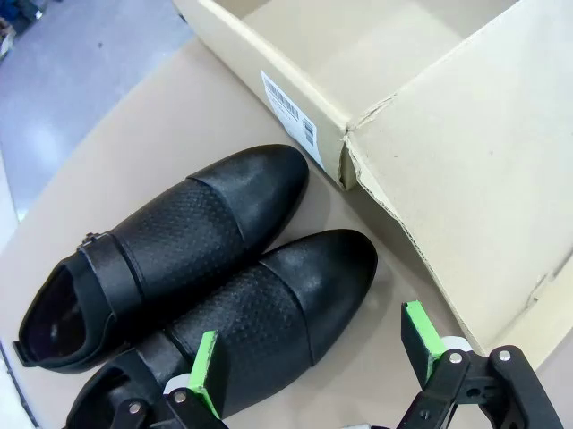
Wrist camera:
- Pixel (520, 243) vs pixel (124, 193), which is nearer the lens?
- pixel (520, 243)
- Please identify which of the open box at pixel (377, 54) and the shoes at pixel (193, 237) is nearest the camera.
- the shoes
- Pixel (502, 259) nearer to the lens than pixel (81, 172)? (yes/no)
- yes
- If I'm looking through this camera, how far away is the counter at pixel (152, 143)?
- 28.7 cm
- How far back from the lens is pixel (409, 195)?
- 14.5 cm
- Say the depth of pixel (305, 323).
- 20.5 cm
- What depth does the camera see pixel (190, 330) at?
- 18.4 cm
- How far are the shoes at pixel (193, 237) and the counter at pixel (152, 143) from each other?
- 13.5 cm
